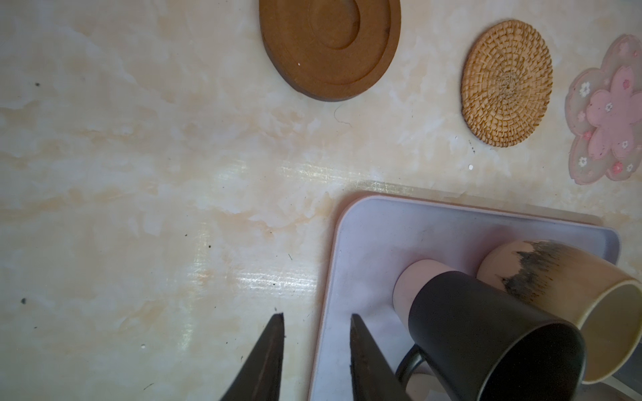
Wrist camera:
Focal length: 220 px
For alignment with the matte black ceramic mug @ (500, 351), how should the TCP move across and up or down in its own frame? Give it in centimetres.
right 10.5; down 4.2
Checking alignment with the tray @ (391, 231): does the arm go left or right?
right
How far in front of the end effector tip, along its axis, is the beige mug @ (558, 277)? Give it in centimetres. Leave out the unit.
6.7
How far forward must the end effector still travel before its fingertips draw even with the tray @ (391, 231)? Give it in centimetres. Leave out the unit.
11.6
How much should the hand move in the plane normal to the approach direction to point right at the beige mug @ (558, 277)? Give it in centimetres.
right 19.3; down 4.5
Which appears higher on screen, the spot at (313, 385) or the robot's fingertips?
the robot's fingertips
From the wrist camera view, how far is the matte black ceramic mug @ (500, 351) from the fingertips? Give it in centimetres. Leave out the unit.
11.4
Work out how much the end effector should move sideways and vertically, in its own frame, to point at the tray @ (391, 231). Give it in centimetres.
right 7.4; down 3.7
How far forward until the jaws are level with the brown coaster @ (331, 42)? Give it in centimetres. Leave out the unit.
14.5
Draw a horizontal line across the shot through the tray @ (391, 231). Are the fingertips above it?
no
